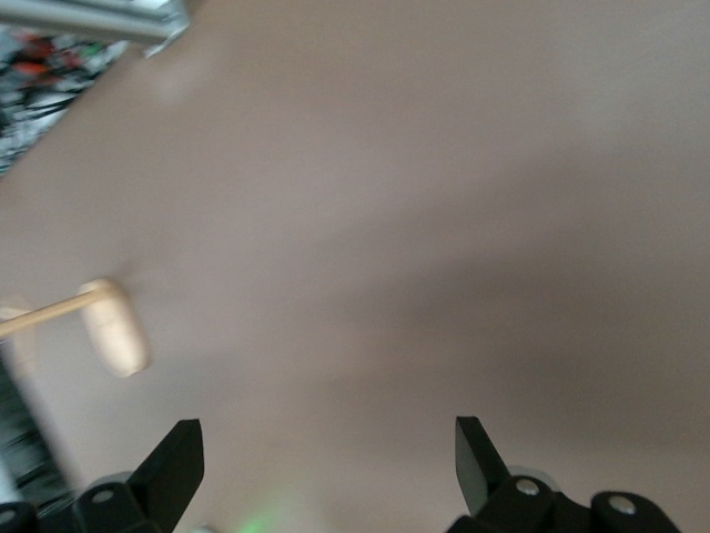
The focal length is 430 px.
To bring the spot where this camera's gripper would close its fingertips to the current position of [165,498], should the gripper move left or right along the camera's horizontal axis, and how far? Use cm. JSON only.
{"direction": "left", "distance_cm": 4.3}

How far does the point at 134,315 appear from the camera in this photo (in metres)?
0.865

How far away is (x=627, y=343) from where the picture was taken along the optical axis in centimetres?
40.5

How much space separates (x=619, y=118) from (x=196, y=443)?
0.389 metres

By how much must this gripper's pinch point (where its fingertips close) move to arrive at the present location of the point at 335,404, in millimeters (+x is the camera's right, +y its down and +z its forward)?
(-22, 143, 473)

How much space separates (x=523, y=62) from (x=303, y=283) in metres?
0.371

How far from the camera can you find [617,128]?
0.357 metres

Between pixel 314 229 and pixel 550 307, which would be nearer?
pixel 550 307

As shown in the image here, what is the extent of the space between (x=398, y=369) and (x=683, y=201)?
0.351m

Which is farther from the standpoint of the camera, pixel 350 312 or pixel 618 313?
pixel 350 312

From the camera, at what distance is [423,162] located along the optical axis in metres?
0.453

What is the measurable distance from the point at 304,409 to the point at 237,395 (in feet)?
0.505

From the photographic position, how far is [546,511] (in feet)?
0.312

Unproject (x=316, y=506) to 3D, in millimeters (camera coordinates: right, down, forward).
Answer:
(-72, 417, 746)

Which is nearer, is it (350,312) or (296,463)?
(350,312)

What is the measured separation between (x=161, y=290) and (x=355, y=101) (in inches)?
20.71

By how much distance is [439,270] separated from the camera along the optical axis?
48.1 centimetres

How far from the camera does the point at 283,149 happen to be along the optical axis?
1.769ft

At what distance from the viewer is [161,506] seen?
11.8cm

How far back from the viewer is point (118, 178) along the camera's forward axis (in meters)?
0.743

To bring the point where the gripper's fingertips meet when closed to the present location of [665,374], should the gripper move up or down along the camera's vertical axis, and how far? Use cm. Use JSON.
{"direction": "down", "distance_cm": 4.0}

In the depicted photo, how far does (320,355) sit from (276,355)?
0.088 metres

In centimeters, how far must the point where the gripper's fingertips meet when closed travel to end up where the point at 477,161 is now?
33.4

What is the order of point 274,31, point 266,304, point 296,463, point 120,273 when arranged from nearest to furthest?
point 274,31 < point 266,304 < point 296,463 < point 120,273

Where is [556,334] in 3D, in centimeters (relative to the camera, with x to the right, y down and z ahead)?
(20.3, 6.8, 43.7)

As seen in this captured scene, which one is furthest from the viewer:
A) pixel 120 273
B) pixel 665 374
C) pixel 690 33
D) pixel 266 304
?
pixel 120 273

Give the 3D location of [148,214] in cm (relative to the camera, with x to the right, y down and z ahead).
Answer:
(-35.9, -9.1, 73.1)
